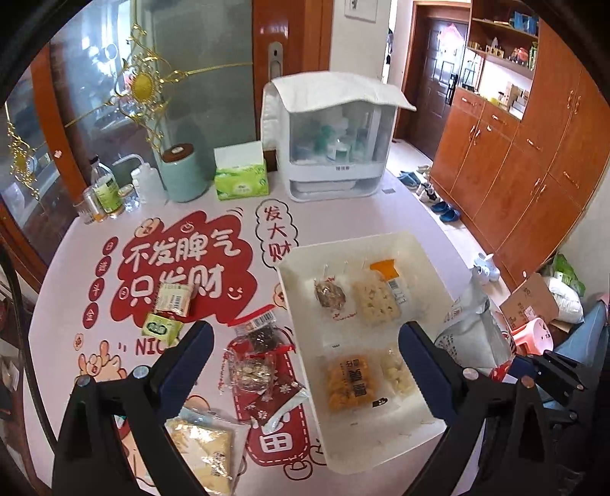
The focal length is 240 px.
What's the range from the camera to the tray seen at <427, 267>? Answer: 14.0 inches
Depth of the table seen at <400, 206> from the viewer? Answer: 22.8 inches
If I'm looking through this camera, how far away is point <209, 87>? Answer: 17.7 inches
